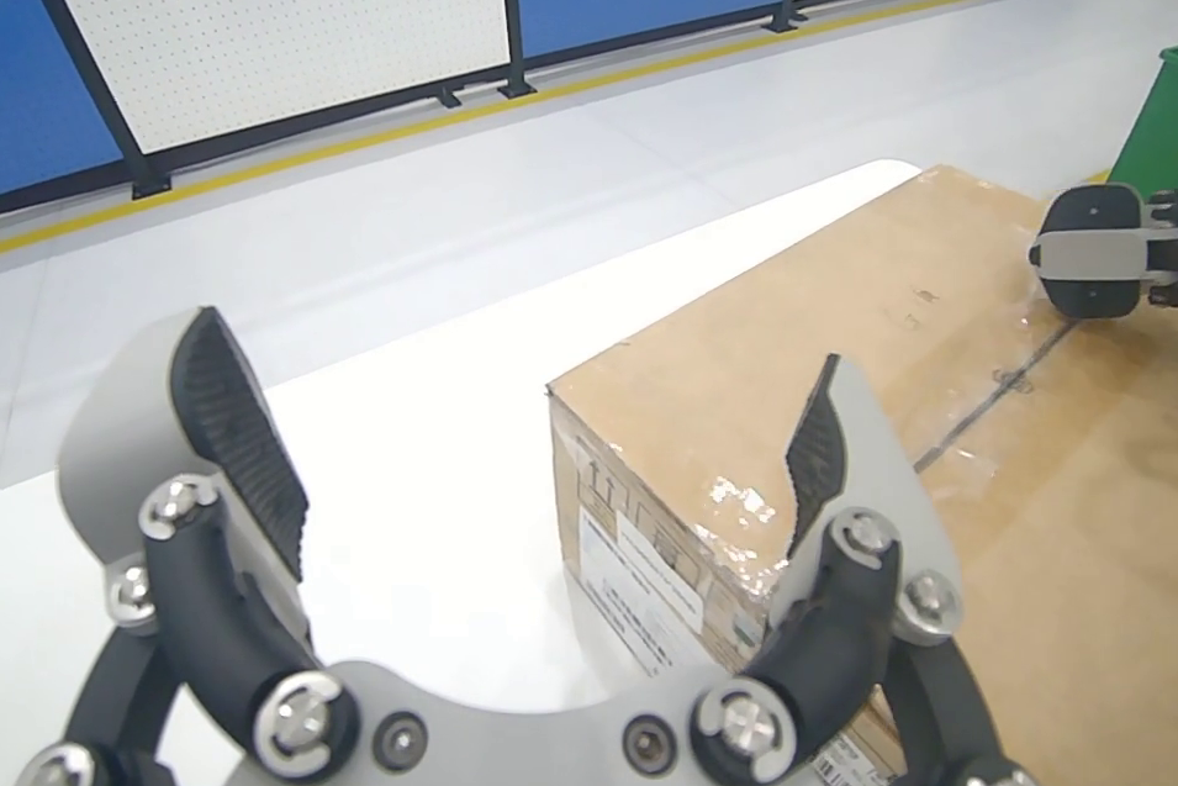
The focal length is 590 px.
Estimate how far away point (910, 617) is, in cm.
7.7
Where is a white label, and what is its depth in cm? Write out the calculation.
Location: (632, 538)
Edge pixels: (618, 525), (703, 621)
Size in pixels = √((703 − 618)² + (621 − 525)²) = 128 px
Real size ≈ 4.8 cm
Distance = focal length × real size / size in pixels = 590 × 4.8 / 128 = 22.1 cm
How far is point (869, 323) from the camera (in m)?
0.267
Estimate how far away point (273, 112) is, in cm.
221.4
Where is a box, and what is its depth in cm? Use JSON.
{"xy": [1108, 475], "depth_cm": 20.1}
